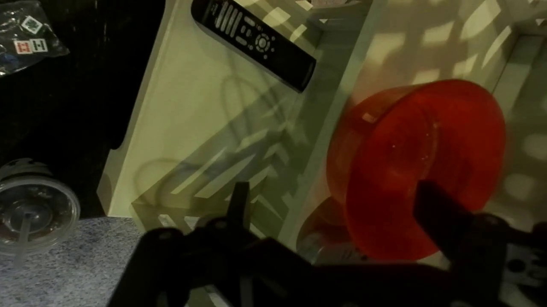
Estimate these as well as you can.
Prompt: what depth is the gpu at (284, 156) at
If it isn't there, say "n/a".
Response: n/a

Prompt: From this vantage point, how far off is the black remote control at (256, 44)? If it isn't there, say "n/a".
Response: Around 18.3 inches

Prompt: Range to the orange bowl at (410, 157)? If it isn't there, say "n/a".
Response: Around 9.5 inches

